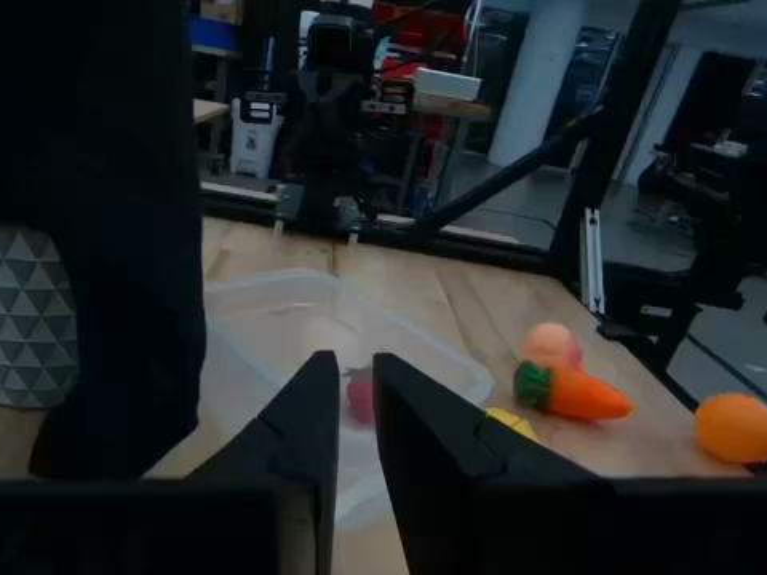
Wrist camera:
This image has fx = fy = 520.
If I wanted my jaws lined up with the patterned pot at 3,312, how far would I slide sideways in cm? Reply in plain English.
I need to move sideways to line up with the patterned pot at 3,312, and the move is 18.9 centimetres to the left.
find the forward offset of the patterned pot at 3,312 from the fingertips along the gripper's axis
[cm] Reply in plain English.
Looking down the gripper's axis, the fingertips are behind the patterned pot at 3,312 by 18.0 centimetres.
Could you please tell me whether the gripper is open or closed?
The gripper looks nearly closed, with only a narrow gap between its fingertips.
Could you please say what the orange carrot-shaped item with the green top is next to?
It is next to a round, pinkish-peach fruit-like object on the wooden table.
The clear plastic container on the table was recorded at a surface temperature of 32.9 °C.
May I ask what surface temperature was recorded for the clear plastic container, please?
32.9 °C
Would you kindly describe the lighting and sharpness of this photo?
Dim, bluish and slightly blurry.
